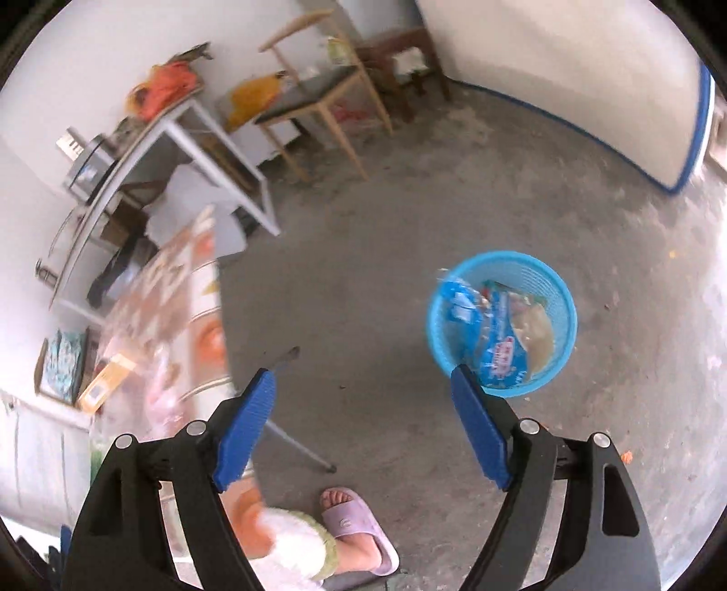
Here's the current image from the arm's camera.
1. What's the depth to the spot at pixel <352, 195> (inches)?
Close to 41.6 in.
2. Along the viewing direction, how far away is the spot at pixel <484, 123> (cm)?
Maybe 93.5 cm.
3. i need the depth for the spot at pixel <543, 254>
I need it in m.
Somewhere near 0.616 m.
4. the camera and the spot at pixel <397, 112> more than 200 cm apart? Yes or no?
No.
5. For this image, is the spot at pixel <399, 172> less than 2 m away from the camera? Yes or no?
Yes.
